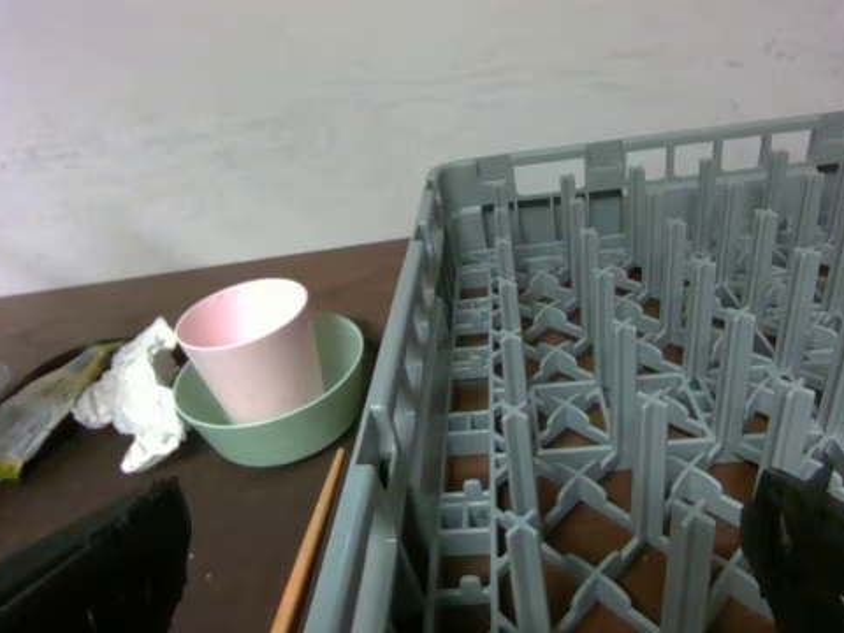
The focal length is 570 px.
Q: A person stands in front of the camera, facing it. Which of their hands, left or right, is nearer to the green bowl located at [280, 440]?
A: right
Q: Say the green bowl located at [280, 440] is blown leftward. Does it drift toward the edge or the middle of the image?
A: the edge
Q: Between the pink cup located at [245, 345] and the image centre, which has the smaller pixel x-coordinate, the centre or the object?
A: the object
